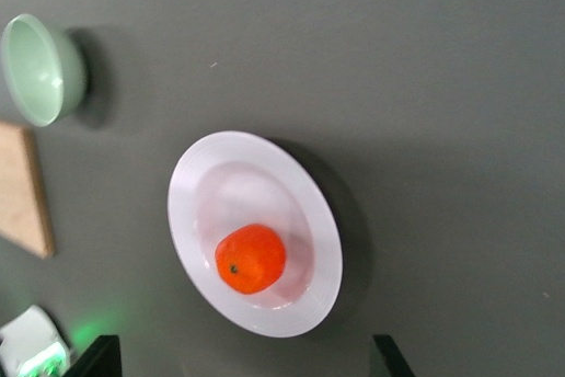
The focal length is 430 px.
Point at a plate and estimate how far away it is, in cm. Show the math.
Position in the image: (235, 181)
Opposite edges: (206, 136), (304, 332)
Size in pixels = sqrt((304 - 206)**2 + (332 - 136)**2) = 219 px
Actual size ~ 21.3 cm
Distance = focal length * actual size / size in pixels = 430 * 21.3 / 219 = 41.8 cm
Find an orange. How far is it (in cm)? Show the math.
Position in the image: (251, 255)
Opposite edges: (220, 274), (283, 243)
Size in pixels = sqrt((283 - 220)**2 + (274 - 243)**2) = 70 px
Actual size ~ 6.9 cm
Distance = focal length * actual size / size in pixels = 430 * 6.9 / 70 = 42.4 cm
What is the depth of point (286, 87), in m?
0.386
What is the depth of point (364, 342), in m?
0.418
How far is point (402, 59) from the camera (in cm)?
32.0
